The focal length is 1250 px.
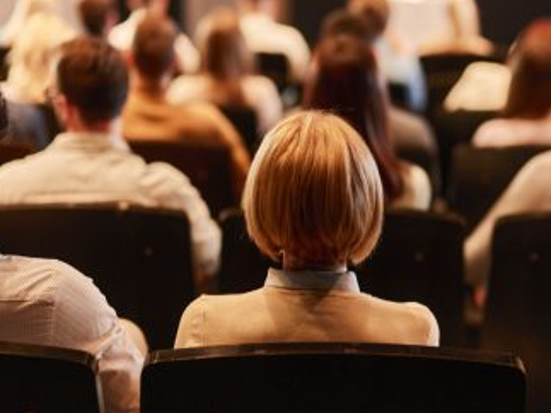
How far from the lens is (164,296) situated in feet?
9.73

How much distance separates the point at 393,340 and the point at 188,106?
2.51 meters

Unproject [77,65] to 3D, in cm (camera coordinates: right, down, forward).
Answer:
(-52, -37, 330)

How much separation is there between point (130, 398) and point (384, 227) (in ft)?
2.97

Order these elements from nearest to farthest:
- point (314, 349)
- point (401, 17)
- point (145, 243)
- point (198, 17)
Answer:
point (314, 349)
point (145, 243)
point (401, 17)
point (198, 17)

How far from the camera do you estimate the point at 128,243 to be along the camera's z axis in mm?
2847

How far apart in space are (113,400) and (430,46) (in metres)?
6.72

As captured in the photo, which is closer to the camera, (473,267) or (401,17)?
(473,267)

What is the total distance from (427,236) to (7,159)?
134 centimetres

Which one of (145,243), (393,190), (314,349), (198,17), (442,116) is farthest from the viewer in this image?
(198,17)

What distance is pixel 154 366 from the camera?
160 centimetres

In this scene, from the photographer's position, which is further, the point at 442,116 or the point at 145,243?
the point at 442,116

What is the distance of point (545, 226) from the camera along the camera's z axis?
2.68 metres

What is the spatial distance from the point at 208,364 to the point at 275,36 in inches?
288

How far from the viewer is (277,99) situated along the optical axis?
609 cm

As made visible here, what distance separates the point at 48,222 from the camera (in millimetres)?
2783

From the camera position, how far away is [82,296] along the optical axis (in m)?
1.99

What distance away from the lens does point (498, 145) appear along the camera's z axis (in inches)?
154

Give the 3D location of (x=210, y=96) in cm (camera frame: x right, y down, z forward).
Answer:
(-28, -47, 534)

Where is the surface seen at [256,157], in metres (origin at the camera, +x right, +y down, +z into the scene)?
(-0.03, -0.08, 2.01)

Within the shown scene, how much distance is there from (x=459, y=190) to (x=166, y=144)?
0.91m

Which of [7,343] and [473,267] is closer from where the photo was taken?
[7,343]

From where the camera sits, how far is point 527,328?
2.79m
